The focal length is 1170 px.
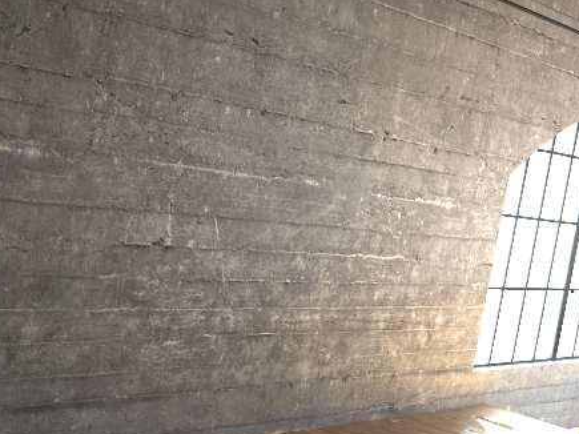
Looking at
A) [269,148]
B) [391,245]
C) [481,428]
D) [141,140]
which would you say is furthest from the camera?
[481,428]

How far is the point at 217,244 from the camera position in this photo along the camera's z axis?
495 cm

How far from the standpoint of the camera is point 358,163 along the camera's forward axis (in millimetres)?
5692

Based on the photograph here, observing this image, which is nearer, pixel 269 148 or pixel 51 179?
pixel 51 179

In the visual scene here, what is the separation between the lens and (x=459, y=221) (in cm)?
660

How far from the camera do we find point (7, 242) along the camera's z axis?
4.03m

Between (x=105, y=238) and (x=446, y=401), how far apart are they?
3.07 metres

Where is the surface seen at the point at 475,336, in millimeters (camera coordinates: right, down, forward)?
(1076, 691, 7005)

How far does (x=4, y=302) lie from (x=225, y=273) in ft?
3.96

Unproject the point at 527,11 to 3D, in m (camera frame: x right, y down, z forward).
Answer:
(1.28, -1.11, 6.46)

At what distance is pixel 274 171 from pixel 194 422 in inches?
45.0

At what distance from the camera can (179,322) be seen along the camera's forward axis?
4.85 m

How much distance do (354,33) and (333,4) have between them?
230 millimetres

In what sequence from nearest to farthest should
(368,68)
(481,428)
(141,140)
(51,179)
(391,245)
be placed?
1. (51,179)
2. (141,140)
3. (368,68)
4. (391,245)
5. (481,428)

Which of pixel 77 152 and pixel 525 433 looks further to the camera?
pixel 525 433

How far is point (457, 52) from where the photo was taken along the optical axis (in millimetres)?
6243

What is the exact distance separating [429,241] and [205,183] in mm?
1916

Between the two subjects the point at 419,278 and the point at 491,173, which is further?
the point at 491,173

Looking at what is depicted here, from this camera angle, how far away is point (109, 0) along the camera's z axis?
420cm

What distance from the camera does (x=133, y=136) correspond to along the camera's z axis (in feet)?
14.5

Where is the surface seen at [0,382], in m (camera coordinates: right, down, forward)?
(-1.03, 0.59, 4.12)

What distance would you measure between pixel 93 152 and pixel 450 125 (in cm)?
259

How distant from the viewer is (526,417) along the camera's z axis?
7101mm
